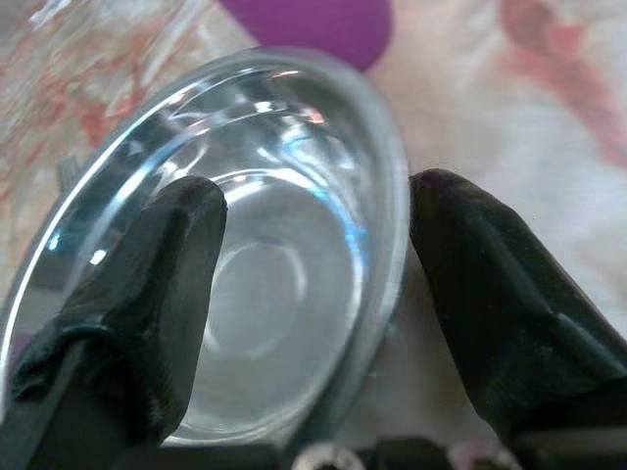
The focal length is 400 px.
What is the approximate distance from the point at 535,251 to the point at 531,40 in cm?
9.8

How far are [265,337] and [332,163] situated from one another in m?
0.06

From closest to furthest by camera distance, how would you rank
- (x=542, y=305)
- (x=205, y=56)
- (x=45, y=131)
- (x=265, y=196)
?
(x=542, y=305) < (x=265, y=196) < (x=205, y=56) < (x=45, y=131)

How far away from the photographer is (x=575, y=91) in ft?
0.37

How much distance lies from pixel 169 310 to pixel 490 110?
0.358 feet

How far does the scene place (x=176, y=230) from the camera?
0.224ft

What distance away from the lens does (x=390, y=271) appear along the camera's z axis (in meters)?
0.07

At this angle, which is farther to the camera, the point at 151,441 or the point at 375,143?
the point at 375,143

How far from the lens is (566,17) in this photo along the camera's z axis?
4.94 inches

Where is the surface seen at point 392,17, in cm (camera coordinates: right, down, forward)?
(3.2, -8.7, 16.3)

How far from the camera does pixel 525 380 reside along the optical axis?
0.193ft

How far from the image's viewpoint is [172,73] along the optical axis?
0.25 m

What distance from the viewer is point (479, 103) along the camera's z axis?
0.12 m

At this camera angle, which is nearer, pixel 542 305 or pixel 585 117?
pixel 542 305

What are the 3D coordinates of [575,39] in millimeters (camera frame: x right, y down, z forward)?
(79, -57, 121)

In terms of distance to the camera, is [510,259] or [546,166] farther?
[546,166]

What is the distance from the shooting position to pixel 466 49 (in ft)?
0.45

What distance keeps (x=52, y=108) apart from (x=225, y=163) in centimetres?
27.2

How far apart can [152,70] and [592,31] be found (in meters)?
0.24

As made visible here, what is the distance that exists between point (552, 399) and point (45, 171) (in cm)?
32.1

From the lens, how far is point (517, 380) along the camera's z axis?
60 millimetres

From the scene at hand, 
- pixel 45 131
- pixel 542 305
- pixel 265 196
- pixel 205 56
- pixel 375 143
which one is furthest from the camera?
pixel 45 131

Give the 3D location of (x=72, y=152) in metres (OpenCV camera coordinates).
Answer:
(-0.167, -0.053, 0.273)
